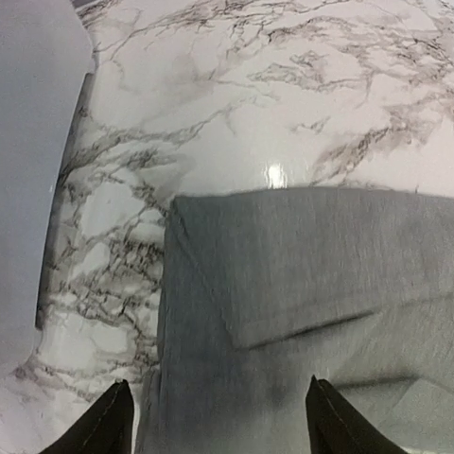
Along the approach axis, how far is the grey garment at <375, 292> ahead of the jaws? No need to be exact. Write numbers in words.
one hundred twelve millimetres

Before grasping the grey garment at <375, 292>, should you move the gripper right? Reply YES or NO.
YES

